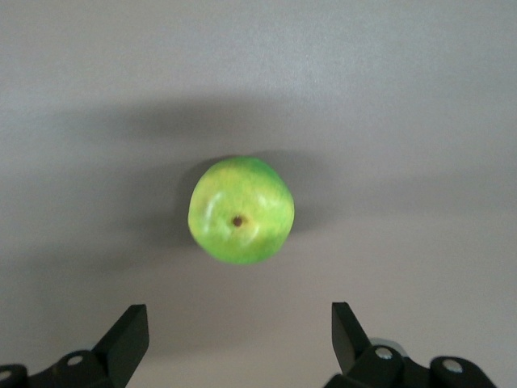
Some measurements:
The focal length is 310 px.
* **the apple distance along gripper axis:** 6.4 cm
